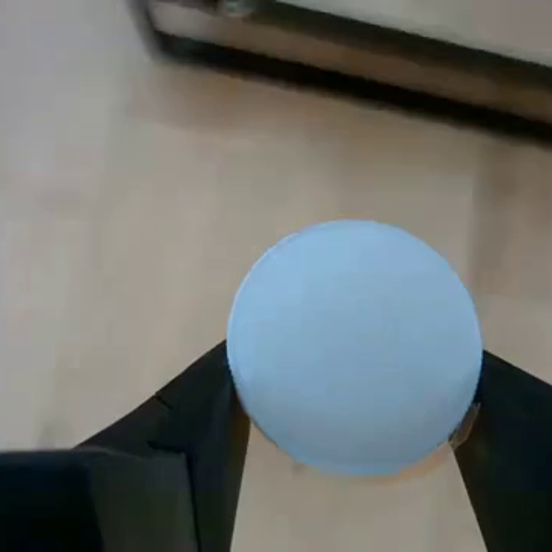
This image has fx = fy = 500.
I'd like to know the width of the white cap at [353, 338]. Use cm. Approximately 4.5 centimetres.
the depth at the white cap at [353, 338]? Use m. The white cap at [353, 338] sits about 0.088 metres away.
